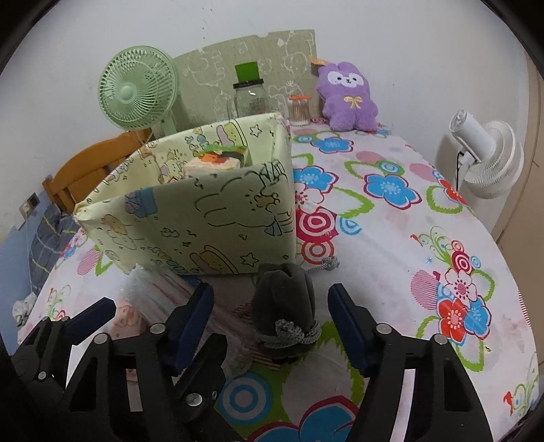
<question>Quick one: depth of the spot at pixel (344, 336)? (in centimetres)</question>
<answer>8.2 cm</answer>
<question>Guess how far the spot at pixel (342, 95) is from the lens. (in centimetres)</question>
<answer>37.9 cm</answer>
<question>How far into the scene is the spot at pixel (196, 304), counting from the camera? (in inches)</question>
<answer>3.5 in</answer>
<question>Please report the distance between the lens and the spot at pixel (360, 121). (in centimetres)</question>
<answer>39.5 cm</answer>
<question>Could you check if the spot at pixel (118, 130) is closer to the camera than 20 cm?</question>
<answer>no</answer>
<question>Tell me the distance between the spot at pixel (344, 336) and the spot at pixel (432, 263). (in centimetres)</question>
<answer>13.3 cm</answer>
